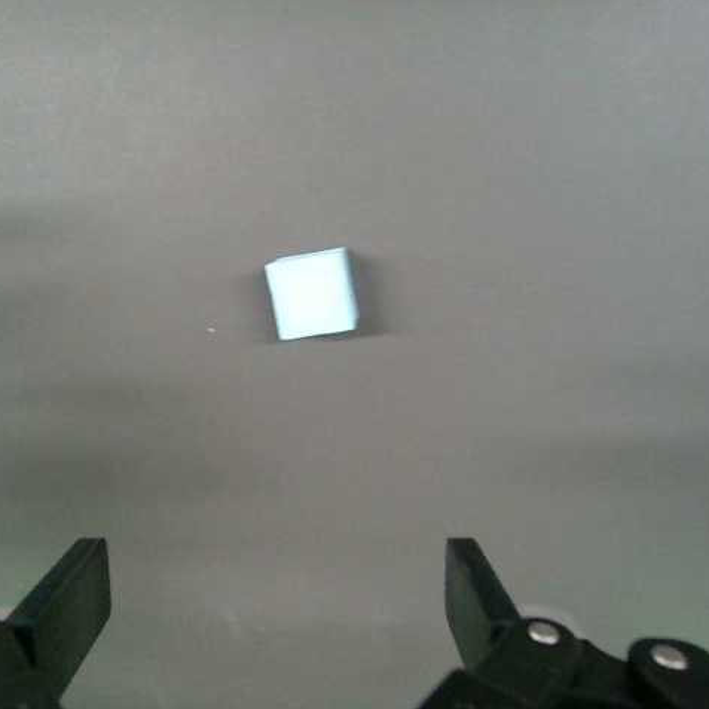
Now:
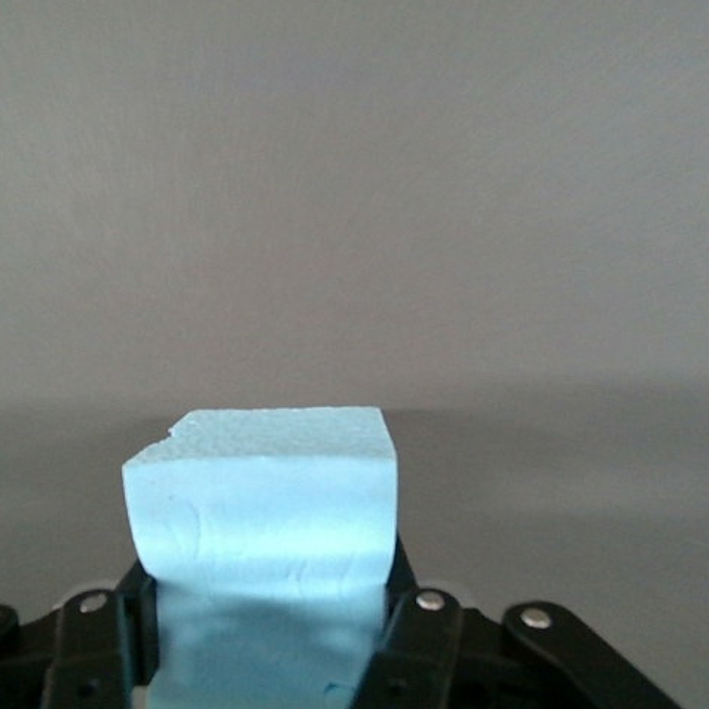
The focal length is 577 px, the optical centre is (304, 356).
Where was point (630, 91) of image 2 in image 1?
[491, 75]
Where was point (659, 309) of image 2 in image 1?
[506, 178]
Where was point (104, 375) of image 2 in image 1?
[255, 216]
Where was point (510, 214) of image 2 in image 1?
[436, 136]
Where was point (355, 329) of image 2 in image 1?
[367, 191]
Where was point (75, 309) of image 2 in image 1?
[242, 187]
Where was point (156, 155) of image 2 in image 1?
[277, 115]
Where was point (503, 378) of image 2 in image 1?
[434, 212]
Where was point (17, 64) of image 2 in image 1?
[215, 76]
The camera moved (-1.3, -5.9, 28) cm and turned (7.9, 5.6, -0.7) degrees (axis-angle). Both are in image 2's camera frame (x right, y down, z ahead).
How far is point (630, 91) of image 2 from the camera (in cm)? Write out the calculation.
Match in image 1: (491, 75)
Lens distortion: small
With the camera's turn undone = (491, 75) rotated by (-7.9, -5.6, 0.7) degrees = (425, 175)
Shift in x = 425 - 630 = -205 px
Pixels from centre = 425 - 304 = 121 px
Depth = (focal length × move right - pixels from centre × move ahead) / shift = (577 × (-1.3) - 121 × 28) / (-205) = (-750.1 - 3388) / (-205) = -4138.1 / (-205) = 20.2 cm
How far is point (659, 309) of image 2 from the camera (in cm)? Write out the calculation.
Match in image 1: (506, 178)
Lens distortion: small
With the camera's turn undone = (506, 178) rotated by (-7.9, -5.6, 0.7) degrees = (441, 268)
Shift in x = 441 - 659 = -218 px
Pixels from centre = 441 - 304 = 137 px
Depth = (focal length × move right - pixels from centre × move ahead) / shift = (577 × (-1.3) - 137 × 28) / (-218) = (-750.1 - 3836) / (-218) = -4586.1 / (-218) = 21.0 cm
